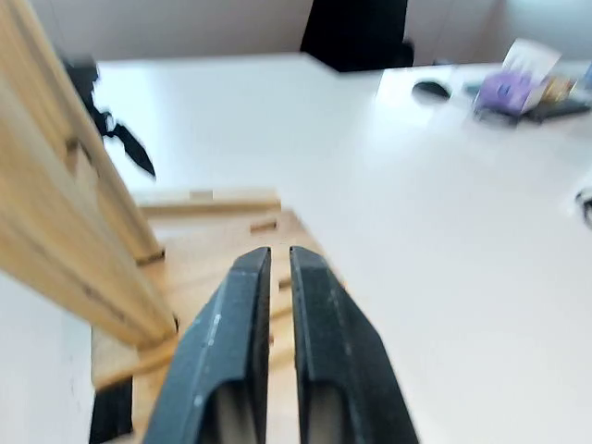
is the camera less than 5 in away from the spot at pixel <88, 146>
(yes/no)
No.
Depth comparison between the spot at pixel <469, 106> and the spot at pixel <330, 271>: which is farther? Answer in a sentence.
Comparing how far the spot at pixel <469, 106> and the spot at pixel <330, 271> are from the camera, the farther is the spot at pixel <469, 106>.
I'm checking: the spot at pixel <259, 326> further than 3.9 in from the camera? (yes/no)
No.
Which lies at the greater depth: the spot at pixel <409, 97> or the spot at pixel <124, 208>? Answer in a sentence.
Between the spot at pixel <409, 97> and the spot at pixel <124, 208>, the object deeper in the scene is the spot at pixel <409, 97>.
